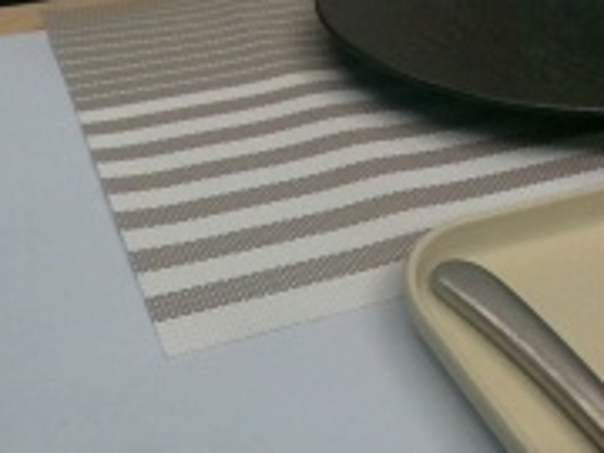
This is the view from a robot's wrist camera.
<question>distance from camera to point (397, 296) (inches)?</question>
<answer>9.0 inches</answer>
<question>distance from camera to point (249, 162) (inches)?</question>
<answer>11.2 inches</answer>
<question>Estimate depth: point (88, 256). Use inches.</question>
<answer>9.3 inches</answer>
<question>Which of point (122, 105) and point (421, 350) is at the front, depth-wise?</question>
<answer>point (421, 350)</answer>
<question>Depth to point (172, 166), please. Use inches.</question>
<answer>11.0 inches</answer>
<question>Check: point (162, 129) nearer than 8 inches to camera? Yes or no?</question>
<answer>no</answer>
